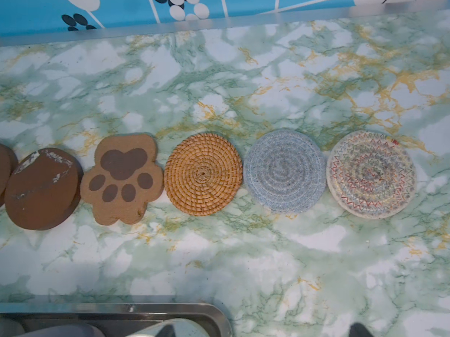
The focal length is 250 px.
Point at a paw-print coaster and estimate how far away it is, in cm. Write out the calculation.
Location: (121, 185)
Edge pixels: (119, 135), (123, 222)
Apparent size = √((123 − 119)² + (222 − 135)²) = 87 px
Physical size ≈ 11.9 cm
Distance from the camera = focal length × physical size ÷ apparent size = 250 × 11.9 ÷ 87 = 34.2 cm
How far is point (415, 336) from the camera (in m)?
0.266
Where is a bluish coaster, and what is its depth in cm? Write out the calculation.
Location: (284, 162)
Edge pixels: (284, 129), (284, 212)
Apparent size = 212 − 129 = 83 px
Physical size ≈ 10.4 cm
Distance from the camera = focal length × physical size ÷ apparent size = 250 × 10.4 ÷ 83 = 31.3 cm
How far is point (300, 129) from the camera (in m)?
0.335
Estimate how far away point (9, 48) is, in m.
0.424
